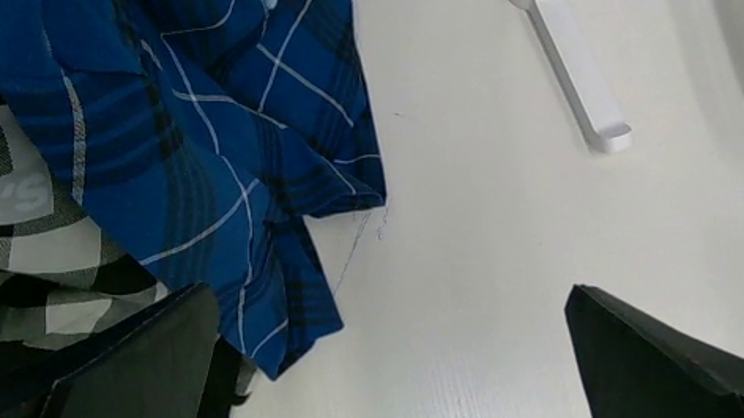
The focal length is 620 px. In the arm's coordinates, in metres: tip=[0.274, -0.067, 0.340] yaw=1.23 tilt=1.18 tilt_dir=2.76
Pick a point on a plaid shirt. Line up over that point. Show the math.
Plaid shirt: pixel (200, 117)
Going straight down, the gripper lands at: (347, 378)
Offset right in the image: about -0.082 m
Offset up in the image: about 0.110 m
Image right, in the arm's axes = (cos(yaw), sin(yaw)) = (cos(1.23), sin(1.23)) = (0.334, 0.942)
Image up, in the arm's axes = (-sin(yaw), cos(yaw)) = (-0.942, 0.334)
Move = offset right * image right + offset up * image up = -0.082 * (0.334, 0.942) + 0.110 * (-0.942, 0.334) = (-0.131, -0.041) m
Target = tip + move = (0.274, -0.067) + (-0.131, -0.041) = (0.143, -0.108) m
Distance to move = sqrt((-0.131)^2 + (-0.041)^2) = 0.137 m
Already lined up (within 0.02 m)? 0.137 >= 0.02, so no
